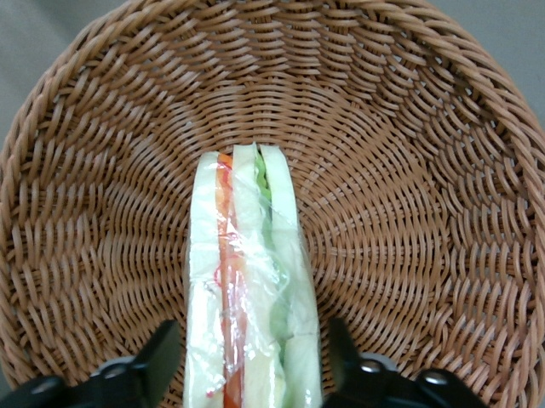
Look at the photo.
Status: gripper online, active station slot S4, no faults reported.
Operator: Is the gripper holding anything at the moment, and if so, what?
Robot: A wrapped sandwich, apparently between its jaws
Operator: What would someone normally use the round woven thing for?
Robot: Holding or carrying items
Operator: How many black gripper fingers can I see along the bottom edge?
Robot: Two
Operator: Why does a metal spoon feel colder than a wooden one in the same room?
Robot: Metal conducts heat away from your hand faster than wood does.
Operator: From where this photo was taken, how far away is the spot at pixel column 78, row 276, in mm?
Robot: 204 millimeters
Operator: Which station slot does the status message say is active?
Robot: The active station slot is S4.
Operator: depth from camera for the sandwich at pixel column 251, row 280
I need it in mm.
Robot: 126 millimeters
